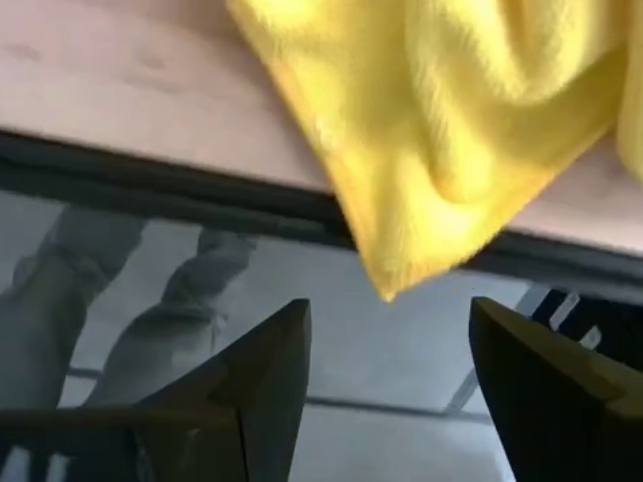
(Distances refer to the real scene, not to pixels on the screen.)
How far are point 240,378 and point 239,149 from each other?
0.254ft

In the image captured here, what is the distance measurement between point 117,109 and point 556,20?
0.367 ft

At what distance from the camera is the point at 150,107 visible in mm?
121

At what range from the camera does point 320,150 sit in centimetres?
12.1

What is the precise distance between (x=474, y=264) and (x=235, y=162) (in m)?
0.089

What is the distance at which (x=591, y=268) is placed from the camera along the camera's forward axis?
0.152 m

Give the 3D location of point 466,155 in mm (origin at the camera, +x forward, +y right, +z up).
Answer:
(115, 39, 23)

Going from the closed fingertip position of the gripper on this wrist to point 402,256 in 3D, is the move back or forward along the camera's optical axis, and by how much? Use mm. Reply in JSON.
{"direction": "forward", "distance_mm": 19}

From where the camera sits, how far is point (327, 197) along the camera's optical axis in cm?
13.7

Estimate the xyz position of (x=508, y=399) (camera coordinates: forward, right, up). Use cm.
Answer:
(8.2, 3.7, -3.1)

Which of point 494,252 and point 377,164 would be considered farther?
point 494,252

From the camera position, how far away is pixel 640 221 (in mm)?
139

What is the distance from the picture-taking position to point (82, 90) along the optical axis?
0.389ft

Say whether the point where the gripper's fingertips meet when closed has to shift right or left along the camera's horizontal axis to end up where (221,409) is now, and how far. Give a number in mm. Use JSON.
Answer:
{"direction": "left", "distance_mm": 32}

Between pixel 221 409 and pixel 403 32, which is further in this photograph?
pixel 403 32

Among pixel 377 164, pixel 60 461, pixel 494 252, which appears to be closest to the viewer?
pixel 60 461

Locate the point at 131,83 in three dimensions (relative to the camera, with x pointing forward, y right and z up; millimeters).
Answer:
(117, -49, 41)

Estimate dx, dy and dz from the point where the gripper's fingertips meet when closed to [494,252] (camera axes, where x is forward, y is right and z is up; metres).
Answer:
(0.041, 0.042, 0.015)

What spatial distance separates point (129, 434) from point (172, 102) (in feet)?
0.332

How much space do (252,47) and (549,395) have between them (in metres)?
0.099

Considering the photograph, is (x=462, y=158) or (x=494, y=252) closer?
(x=462, y=158)

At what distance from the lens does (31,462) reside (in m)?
0.038

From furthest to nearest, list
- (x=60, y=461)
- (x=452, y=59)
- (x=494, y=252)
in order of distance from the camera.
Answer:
1. (x=494, y=252)
2. (x=452, y=59)
3. (x=60, y=461)

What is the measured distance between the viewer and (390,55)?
10.6 centimetres

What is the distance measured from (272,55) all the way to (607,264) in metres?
0.135

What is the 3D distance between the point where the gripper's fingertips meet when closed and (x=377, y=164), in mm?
43

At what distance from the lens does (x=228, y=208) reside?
0.464 ft
